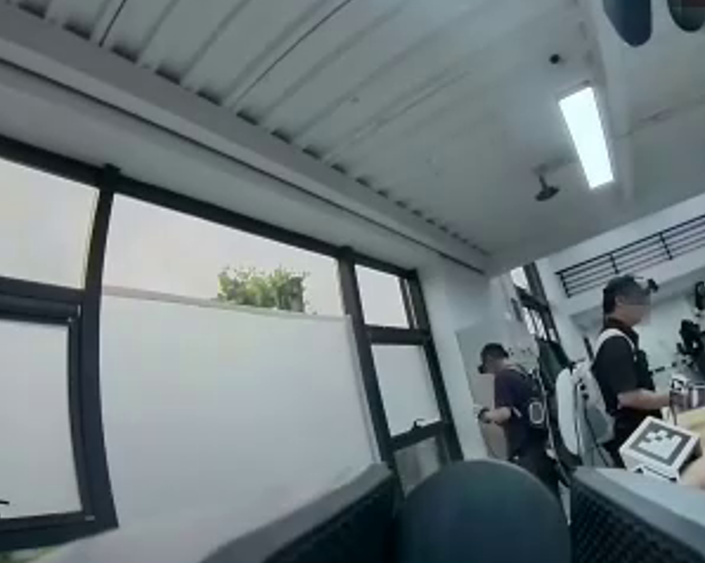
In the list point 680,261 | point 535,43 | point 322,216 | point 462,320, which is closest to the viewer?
point 535,43

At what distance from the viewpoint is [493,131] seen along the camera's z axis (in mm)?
2223

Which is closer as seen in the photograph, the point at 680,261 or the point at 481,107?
the point at 481,107

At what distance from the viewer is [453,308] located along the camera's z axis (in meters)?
3.35

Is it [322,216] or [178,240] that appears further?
[322,216]

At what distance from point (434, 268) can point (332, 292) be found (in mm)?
1246

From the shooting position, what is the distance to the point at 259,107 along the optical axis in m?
1.94

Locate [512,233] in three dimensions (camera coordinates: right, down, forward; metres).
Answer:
(1.768, -0.574, 3.747)

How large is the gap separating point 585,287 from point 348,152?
4296 millimetres

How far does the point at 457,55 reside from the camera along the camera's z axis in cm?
167.9

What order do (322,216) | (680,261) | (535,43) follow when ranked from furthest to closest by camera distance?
(680,261) → (322,216) → (535,43)

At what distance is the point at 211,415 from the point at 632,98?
325.3cm

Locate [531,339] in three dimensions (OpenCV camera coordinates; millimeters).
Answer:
(1897, 640, 3499)

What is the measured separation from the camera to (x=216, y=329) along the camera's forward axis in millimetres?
1961

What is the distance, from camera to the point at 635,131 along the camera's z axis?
7.031ft

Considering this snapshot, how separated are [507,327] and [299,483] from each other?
217.0 centimetres

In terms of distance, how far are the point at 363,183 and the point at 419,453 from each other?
7.280ft

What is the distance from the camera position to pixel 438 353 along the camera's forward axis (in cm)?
331.3

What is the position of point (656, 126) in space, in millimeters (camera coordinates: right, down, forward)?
(2351, -1347, 2074)

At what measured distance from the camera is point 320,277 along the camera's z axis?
107.17 inches

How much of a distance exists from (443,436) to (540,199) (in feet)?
7.36

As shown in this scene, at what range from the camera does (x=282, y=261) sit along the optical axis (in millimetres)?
2517

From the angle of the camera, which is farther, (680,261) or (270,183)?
(680,261)
